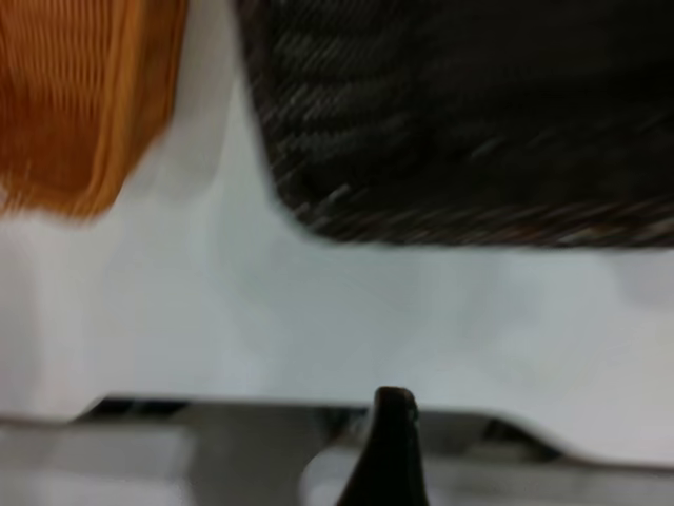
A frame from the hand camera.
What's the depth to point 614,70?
28.1 centimeters
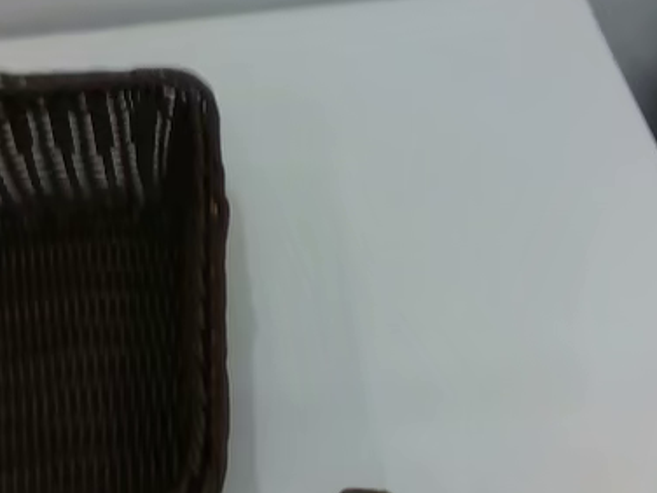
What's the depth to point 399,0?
79.2 centimeters
